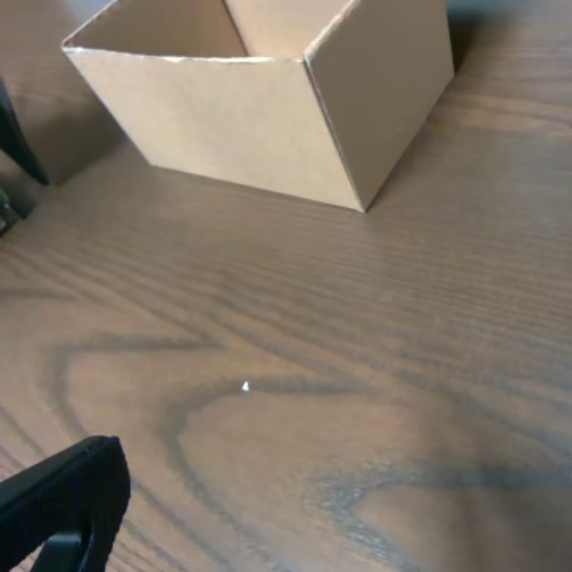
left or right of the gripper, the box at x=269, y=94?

Left, no doubt.

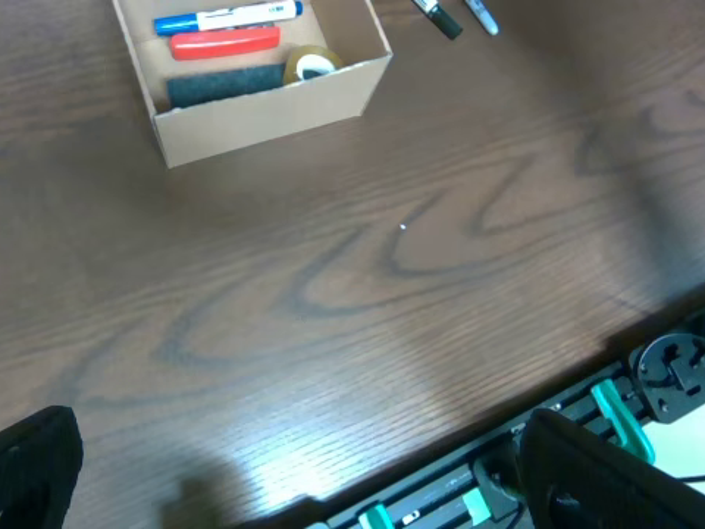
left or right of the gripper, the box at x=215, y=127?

Left, no doubt.

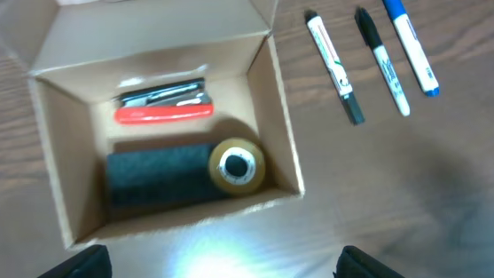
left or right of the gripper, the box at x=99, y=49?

Left, no doubt.

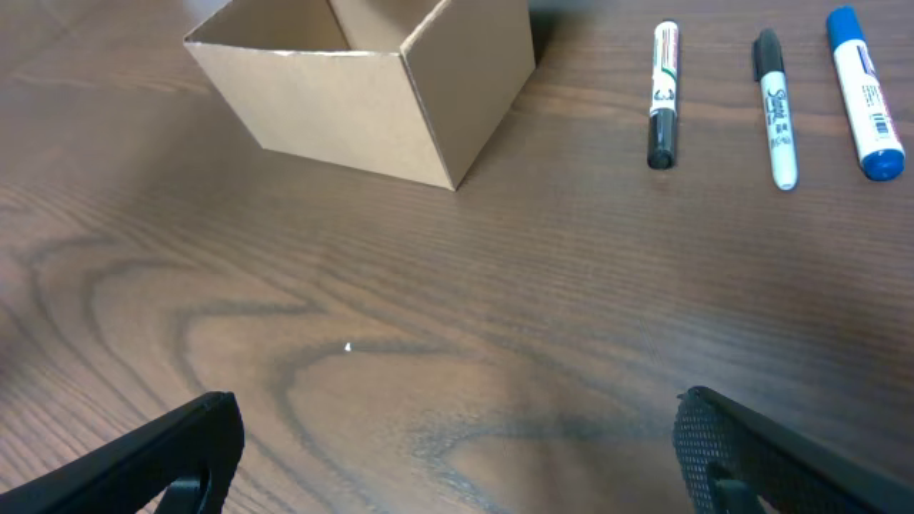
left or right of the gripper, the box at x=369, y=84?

Left, no doubt.

